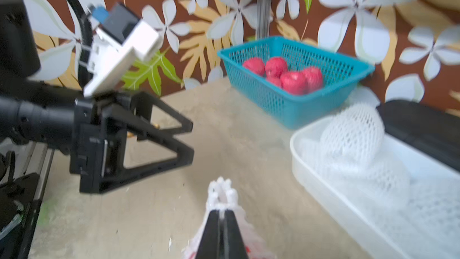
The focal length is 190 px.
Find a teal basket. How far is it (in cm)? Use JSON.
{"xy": [295, 111], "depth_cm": 39.7}
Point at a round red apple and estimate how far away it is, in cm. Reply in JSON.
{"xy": [293, 79], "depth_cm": 49.6}
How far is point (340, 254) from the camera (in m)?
0.253
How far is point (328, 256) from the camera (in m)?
0.252
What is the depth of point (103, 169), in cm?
14.7
